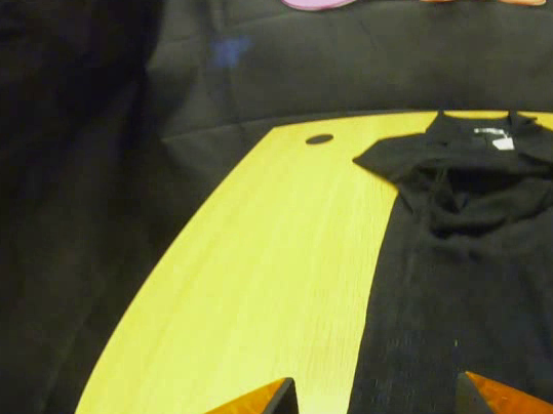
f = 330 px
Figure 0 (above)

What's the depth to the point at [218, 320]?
26 centimeters

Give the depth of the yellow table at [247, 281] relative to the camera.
29 centimeters

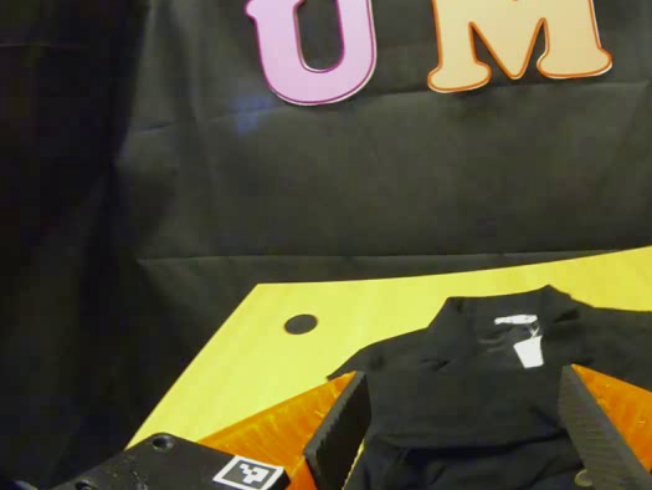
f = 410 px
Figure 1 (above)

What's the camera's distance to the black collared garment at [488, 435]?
27 centimeters

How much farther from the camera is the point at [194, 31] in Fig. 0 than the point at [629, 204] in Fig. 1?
26 centimeters

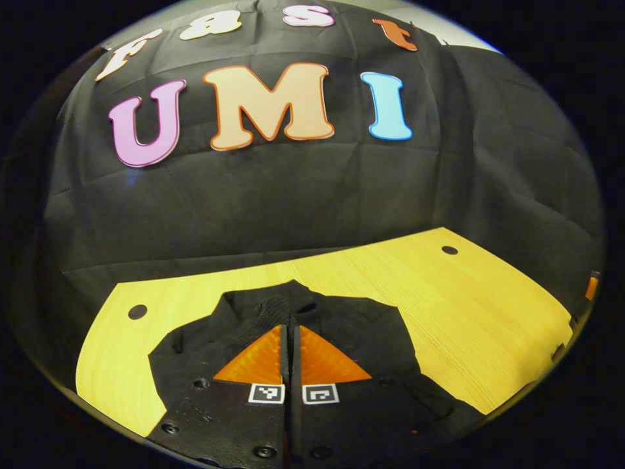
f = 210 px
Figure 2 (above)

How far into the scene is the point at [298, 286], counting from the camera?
38 centimeters

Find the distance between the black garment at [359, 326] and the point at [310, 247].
39 centimeters

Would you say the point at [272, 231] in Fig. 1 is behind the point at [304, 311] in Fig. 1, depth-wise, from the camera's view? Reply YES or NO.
YES

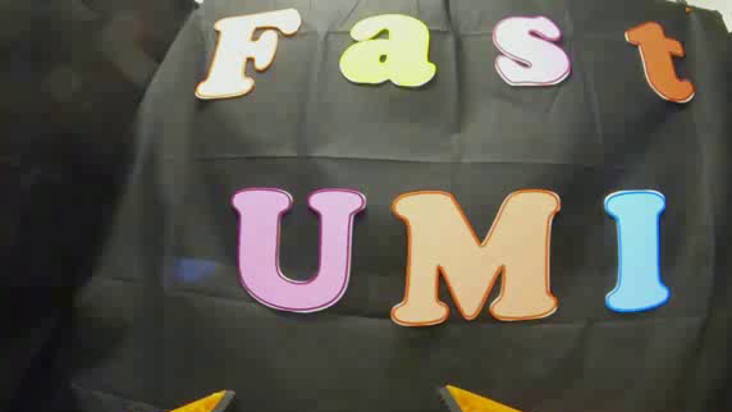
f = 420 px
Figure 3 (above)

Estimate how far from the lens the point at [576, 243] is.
73 centimeters

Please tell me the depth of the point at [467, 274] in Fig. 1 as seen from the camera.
58 centimeters

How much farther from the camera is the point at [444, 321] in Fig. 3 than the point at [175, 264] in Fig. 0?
40 centimeters

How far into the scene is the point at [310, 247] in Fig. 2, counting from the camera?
64 centimeters

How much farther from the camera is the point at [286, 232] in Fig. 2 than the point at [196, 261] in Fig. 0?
25 centimeters

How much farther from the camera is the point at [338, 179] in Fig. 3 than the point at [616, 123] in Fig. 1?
36 centimeters

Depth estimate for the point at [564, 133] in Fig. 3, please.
78 centimeters

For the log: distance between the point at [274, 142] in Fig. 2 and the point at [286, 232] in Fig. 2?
29 centimeters

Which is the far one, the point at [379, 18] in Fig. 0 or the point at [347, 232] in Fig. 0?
the point at [379, 18] in Fig. 0

